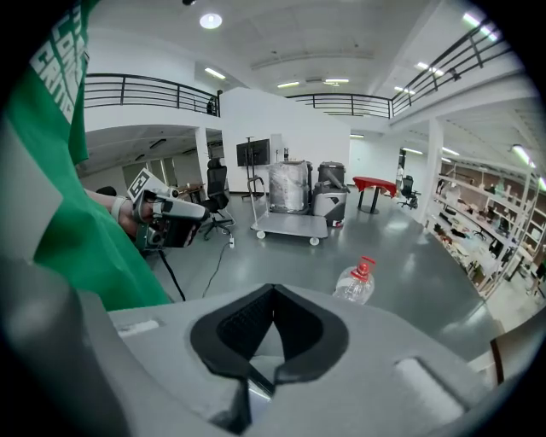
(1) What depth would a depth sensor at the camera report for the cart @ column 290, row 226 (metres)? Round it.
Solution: About 1.9 m
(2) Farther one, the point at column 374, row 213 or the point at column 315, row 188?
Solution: The point at column 374, row 213
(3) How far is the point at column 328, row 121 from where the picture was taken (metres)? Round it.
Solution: About 2.7 m
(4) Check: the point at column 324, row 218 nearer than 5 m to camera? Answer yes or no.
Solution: Yes
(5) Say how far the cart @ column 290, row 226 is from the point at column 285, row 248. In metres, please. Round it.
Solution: About 0.3 m
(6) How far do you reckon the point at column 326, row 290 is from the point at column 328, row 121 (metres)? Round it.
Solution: About 3.7 m
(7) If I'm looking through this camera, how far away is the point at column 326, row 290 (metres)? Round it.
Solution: About 1.1 m
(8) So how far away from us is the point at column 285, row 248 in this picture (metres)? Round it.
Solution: About 1.7 m
